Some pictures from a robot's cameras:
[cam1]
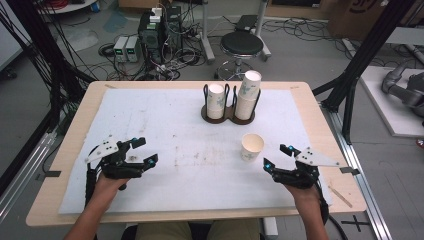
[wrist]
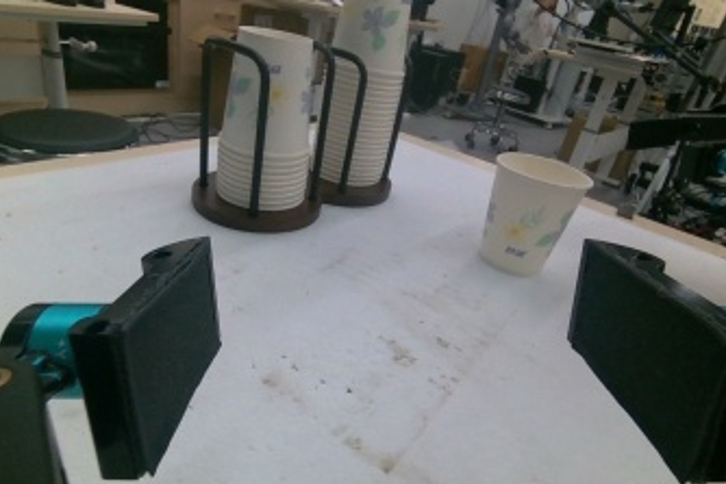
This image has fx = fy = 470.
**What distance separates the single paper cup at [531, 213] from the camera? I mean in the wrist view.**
0.345 m.

